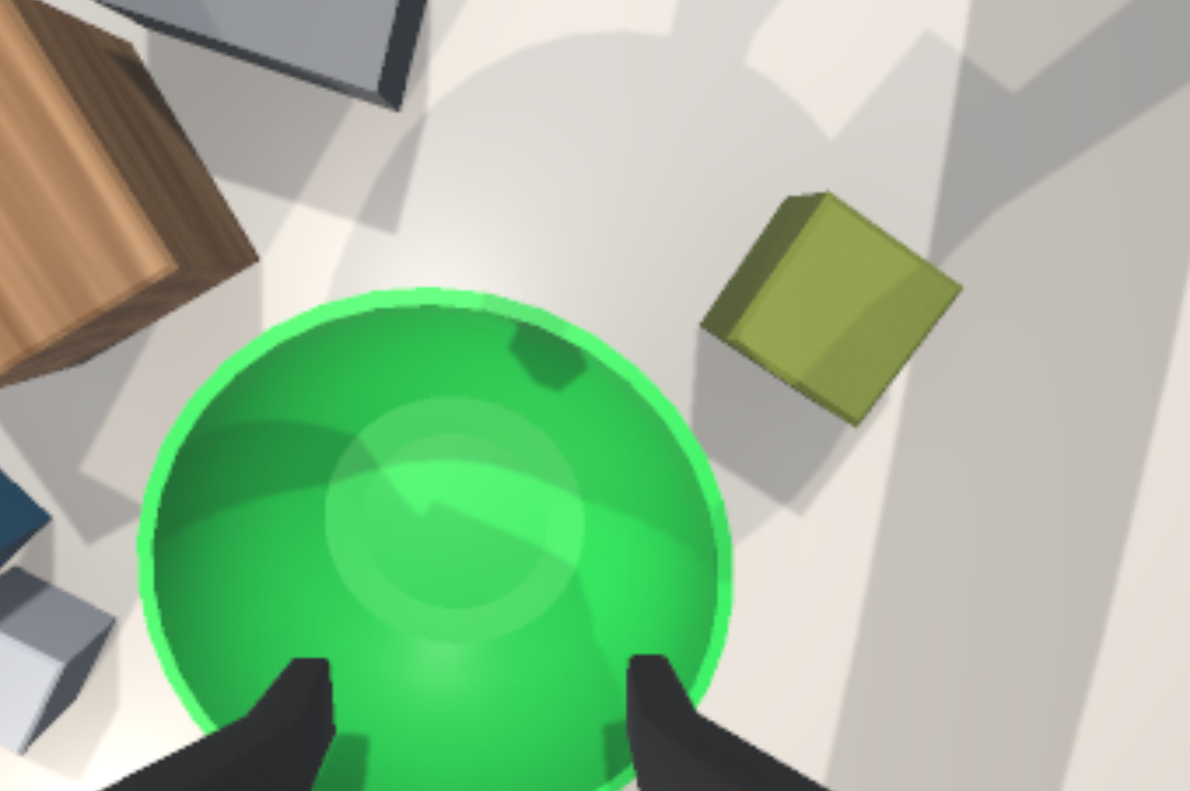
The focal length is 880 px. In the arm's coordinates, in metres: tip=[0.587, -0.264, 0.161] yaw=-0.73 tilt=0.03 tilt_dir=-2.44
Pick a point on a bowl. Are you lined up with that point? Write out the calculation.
Bowl: pixel (435, 554)
Spot straight below the gripper: (495, 566)
Offset right in the picture ≈ -0.015 m
Offset up in the picture ≈ 0.003 m
Picture right, in the arm's axes = (cos(yaw), sin(yaw)) = (cos(-0.73), sin(-0.73)) = (0.745, -0.667)
Picture up, in the arm's axes = (-sin(yaw), cos(yaw)) = (0.667, 0.745)
Move = offset right × picture right + offset up × picture up = -0.015 × (0.745, -0.667) + 0.003 × (0.667, 0.745) = (-0.009, 0.012) m
Target = tip + move = (0.587, -0.264) + (-0.009, 0.012) = (0.578, -0.252) m
Length of the move = √((-0.009)² + 0.012²) = 0.015 m
Lined up (within 0.02 m)? 0.015 < 0.02, so yes
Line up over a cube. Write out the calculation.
Cube: pixel (15, 194)
Spot straight below the gripper: (495, 566)
Offset right in the picture ≈ -0.075 m
Offset up in the picture ≈ 0.084 m
Picture right, in the arm's axes = (cos(yaw), sin(yaw)) = (cos(-0.73), sin(-0.73)) = (0.745, -0.667)
Picture up, in the arm's axes = (-sin(yaw), cos(yaw)) = (0.667, 0.745)
Move = offset right × picture right + offset up × picture up = -0.075 × (0.745, -0.667) + 0.084 × (0.667, 0.745) = (0.000, 0.113) m
Target = tip + move = (0.587, -0.264) + (0.000, 0.113) = (0.587, -0.151) m
Length of the move = √(0.000² + 0.113²) = 0.113 m
Lined up before moving (within 0.02 m)? 0.113 ≥ 0.02, so no
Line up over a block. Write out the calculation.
Block: pixel (831, 302)
Spot straight below the gripper: (495, 566)
Offset right in the picture ≈ 0.066 m
Offset up in the picture ≈ 0.063 m
Picture right, in the arm's axes = (cos(yaw), sin(yaw)) = (cos(-0.73), sin(-0.73)) = (0.745, -0.667)
Picture up, in the arm's axes = (-sin(yaw), cos(yaw)) = (0.667, 0.745)
Move = offset right × picture right + offset up × picture up = 0.066 × (0.745, -0.667) + 0.063 × (0.667, 0.745) = (0.091, 0.003) m
Target = tip + move = (0.587, -0.264) + (0.091, 0.003) = (0.678, -0.261) m
Length of the move = √(0.091² + 0.003²) = 0.091 m
Lined up before moving (within 0.02 m)? 0.091 ≥ 0.02, so no
